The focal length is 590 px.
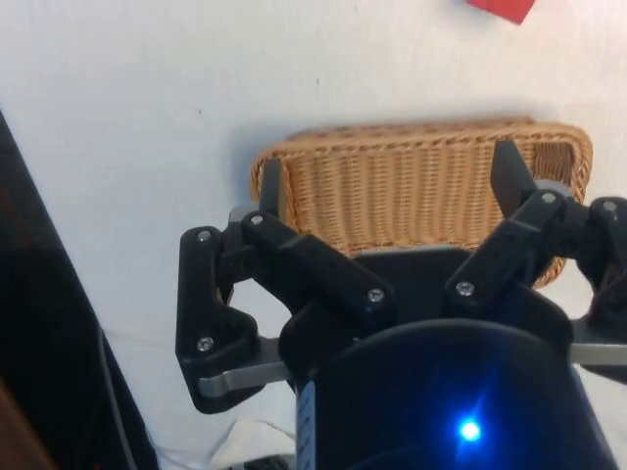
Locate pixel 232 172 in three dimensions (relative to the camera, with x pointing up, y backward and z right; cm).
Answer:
(7.4, -60.0, -8.4)

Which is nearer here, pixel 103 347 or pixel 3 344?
pixel 103 347

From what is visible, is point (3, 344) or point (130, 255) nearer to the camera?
point (130, 255)

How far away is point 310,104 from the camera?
552 millimetres

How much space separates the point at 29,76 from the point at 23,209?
4.002 ft

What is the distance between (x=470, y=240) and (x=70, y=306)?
4.221ft

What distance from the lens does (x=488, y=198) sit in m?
0.60

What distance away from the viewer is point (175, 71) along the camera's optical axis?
53.2 cm

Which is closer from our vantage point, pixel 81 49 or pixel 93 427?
pixel 81 49

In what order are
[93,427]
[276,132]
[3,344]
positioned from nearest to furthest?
1. [276,132]
2. [93,427]
3. [3,344]

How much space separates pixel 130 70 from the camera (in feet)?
1.75

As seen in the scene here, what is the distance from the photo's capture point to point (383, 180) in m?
0.59

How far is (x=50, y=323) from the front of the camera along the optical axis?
1532 mm

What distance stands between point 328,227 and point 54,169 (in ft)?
0.92

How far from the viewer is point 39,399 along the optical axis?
134.3 cm

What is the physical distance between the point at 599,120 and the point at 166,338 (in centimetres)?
54.8

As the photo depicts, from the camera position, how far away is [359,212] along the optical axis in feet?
2.00

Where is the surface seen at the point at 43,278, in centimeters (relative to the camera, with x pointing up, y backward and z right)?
(-9.0, -164.7, -74.6)

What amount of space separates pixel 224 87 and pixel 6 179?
1.25 meters

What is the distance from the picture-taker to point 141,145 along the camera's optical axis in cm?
58.1

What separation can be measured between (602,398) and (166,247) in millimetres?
626

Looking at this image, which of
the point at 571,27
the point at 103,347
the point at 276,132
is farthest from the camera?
the point at 103,347

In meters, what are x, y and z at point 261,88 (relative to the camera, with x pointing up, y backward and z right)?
(0.143, -0.542, -0.050)
